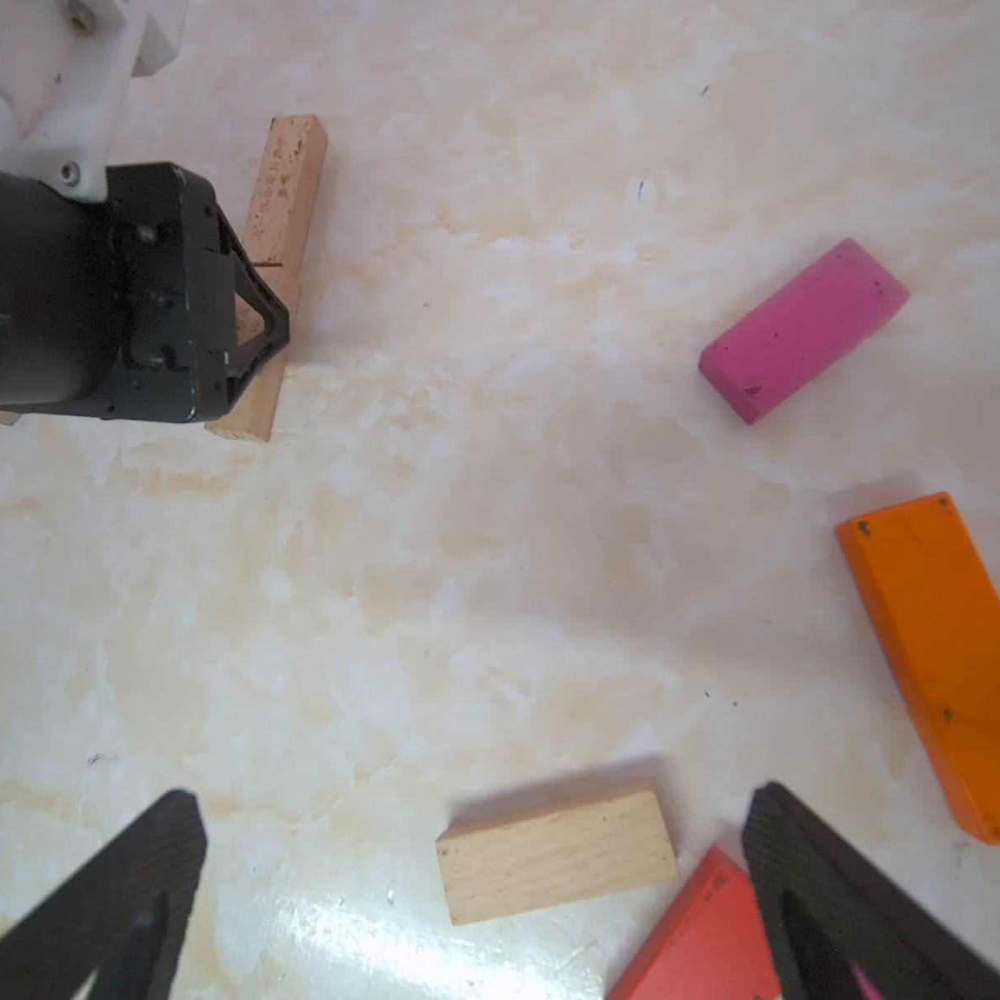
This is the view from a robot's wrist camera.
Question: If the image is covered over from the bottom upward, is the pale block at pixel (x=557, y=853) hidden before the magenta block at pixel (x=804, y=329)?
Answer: yes

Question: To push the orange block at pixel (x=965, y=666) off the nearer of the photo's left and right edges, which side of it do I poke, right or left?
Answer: left

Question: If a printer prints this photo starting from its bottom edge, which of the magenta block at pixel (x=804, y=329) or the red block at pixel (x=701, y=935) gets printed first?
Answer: the red block

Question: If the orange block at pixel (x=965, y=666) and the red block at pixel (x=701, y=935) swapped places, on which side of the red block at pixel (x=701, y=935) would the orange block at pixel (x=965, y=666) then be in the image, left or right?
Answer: left

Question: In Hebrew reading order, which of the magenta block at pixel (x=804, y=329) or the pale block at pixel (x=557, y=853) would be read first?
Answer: the magenta block

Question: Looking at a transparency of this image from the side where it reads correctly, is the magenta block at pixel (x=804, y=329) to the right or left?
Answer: right

